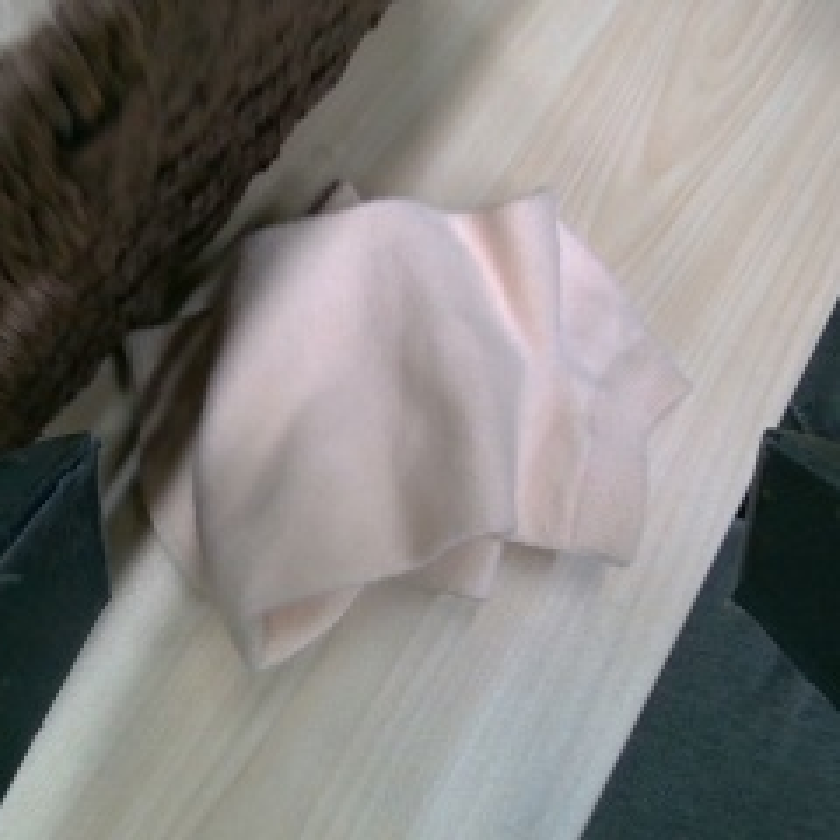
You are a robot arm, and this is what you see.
I'd like to know the width of the peach cloth seen at column 407, row 404.
1. 0.095 m
2. 0.046 m

1

I'd like the distance from the camera to the peach cloth seen at column 407, row 404.
1. 0.420 m
2. 0.263 m
3. 0.165 m
4. 0.669 m

3

